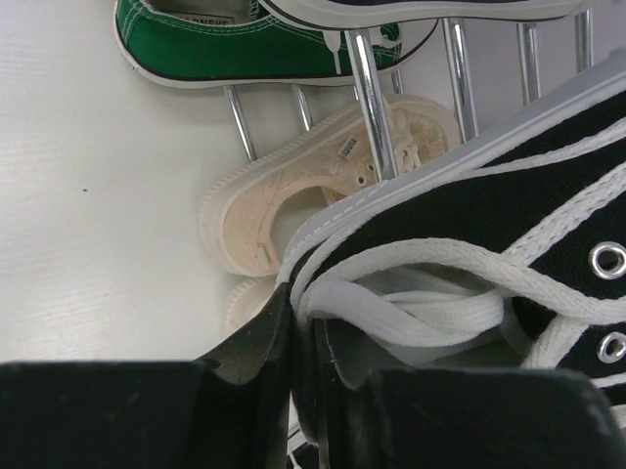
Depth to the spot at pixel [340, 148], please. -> Roughly 28 cm
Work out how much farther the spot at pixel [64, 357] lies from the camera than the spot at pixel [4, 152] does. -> Roughly 4 cm
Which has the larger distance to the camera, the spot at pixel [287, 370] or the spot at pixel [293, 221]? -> The spot at pixel [293, 221]
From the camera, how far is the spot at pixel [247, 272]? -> Roughly 27 cm
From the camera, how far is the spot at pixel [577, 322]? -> Roughly 10 cm
